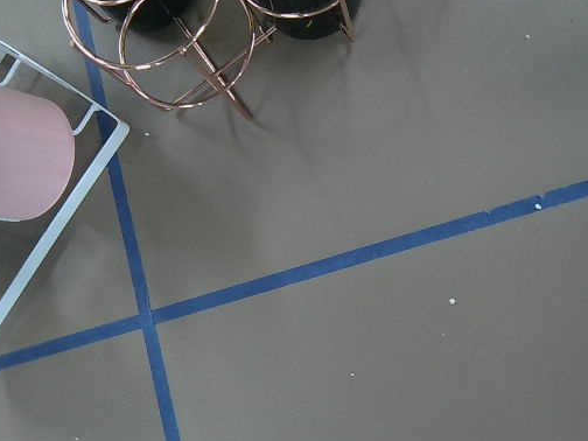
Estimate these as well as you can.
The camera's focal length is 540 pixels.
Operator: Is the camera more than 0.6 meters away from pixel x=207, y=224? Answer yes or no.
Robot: no
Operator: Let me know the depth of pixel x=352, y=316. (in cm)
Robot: 34.3 centimeters
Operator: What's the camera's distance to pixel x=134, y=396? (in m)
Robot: 0.366 meters
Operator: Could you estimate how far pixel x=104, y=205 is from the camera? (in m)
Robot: 0.388 meters
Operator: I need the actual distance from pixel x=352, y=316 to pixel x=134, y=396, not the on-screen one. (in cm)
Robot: 15.6 centimeters
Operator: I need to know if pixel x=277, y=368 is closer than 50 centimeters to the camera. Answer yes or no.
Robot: yes
